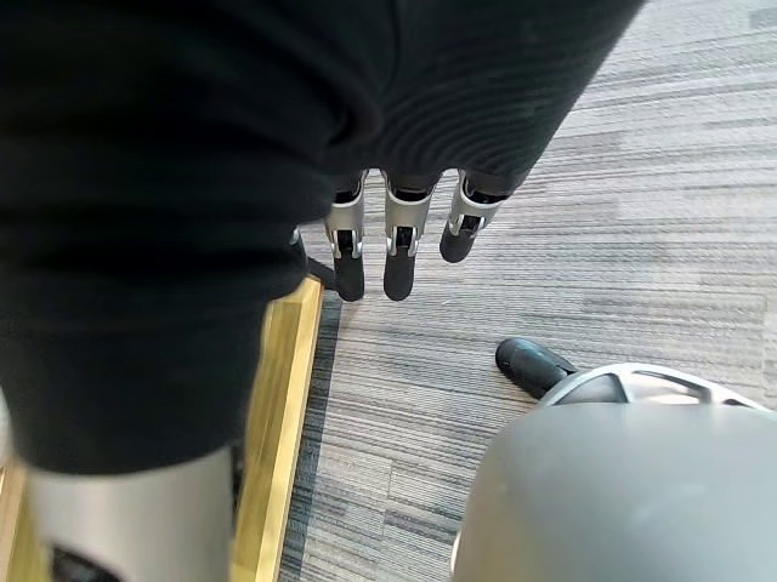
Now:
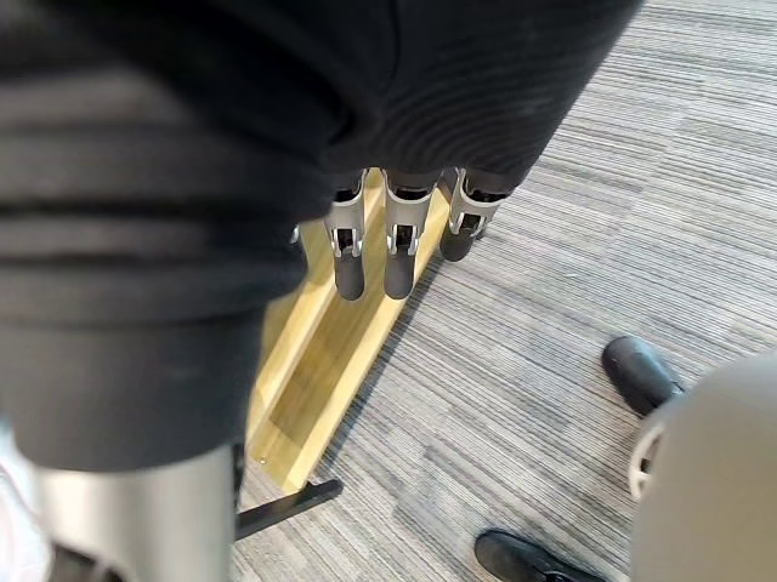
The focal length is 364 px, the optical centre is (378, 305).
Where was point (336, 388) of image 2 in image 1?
[272, 491]
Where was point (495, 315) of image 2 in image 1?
[399, 359]
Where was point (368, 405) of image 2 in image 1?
[316, 493]
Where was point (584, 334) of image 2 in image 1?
[475, 348]
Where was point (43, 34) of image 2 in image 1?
on the gripper
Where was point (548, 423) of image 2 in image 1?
[479, 442]
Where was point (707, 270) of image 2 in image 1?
[545, 261]
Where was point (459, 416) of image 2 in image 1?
[402, 468]
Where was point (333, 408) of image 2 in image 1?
[274, 508]
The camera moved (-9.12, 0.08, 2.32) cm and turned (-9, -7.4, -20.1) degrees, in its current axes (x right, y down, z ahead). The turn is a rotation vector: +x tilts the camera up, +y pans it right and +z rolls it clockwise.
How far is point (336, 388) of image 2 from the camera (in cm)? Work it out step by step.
In image 1: (272, 491)
Lens distortion: small
Corrected for the turn = (272, 491) rotated by (9, 7.4, 20.1) degrees = (283, 385)
Parallax in x = 283 - 336 = -53 px
Pixels from centre = 283 - 378 = -95 px
Depth = (focal length · move right - pixels from centre · move ahead) / parallax = (364 · (-9.12) - (-95) · 2.32) / (-53) = (-3319.68 - (-220.4)) / (-53) = -3099.28 / (-53) = 58.5 cm
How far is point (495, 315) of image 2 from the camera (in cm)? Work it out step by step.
In image 1: (399, 359)
Lens distortion: small
Corrected for the turn = (399, 359) rotated by (9, 7.4, 20.1) degrees = (435, 315)
Parallax in x = 435 - 495 = -60 px
Pixels from centre = 435 - 378 = 57 px
Depth = (focal length · move right - pixels from centre · move ahead) / parallax = (364 · (-9.12) - 57 · 2.32) / (-60) = (-3319.68 - 132.24) / (-60) = -3451.92 / (-60) = 57.5 cm
